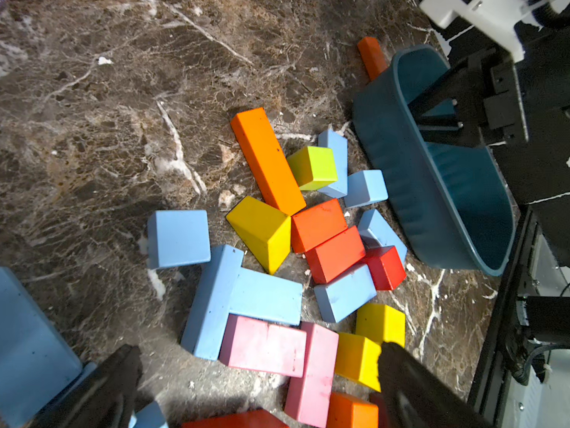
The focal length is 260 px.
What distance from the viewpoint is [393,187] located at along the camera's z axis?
1.017 feet

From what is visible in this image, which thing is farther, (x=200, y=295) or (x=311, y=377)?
(x=311, y=377)

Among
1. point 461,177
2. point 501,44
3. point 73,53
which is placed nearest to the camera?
point 73,53

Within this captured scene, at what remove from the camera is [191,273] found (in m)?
0.169

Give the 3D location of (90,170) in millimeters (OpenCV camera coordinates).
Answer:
(-118, -25, 143)

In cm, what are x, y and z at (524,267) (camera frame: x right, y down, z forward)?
(42.8, 9.0, 52.7)

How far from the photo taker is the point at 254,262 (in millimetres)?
200

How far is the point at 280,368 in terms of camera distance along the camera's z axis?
0.179 metres

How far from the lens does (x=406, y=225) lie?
319mm

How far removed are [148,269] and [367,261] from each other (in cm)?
19.2

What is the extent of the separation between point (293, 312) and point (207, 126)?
0.149 m

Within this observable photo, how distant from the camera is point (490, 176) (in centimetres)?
37.7

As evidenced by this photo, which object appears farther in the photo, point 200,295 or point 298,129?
point 298,129

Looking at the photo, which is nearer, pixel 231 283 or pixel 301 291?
pixel 231 283

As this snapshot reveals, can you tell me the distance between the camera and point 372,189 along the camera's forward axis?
0.865ft

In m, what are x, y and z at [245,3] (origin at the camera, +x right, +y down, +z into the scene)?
(-0.041, -0.198, 0.252)

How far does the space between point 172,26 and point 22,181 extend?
154mm

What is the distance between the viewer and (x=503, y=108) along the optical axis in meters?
0.224

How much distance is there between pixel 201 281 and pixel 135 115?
0.115 meters

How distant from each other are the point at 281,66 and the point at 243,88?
0.203 ft

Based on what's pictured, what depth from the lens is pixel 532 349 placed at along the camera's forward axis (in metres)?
0.437

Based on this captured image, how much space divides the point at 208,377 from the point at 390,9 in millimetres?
569

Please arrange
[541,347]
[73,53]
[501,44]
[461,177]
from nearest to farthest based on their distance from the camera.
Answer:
[73,53]
[501,44]
[461,177]
[541,347]
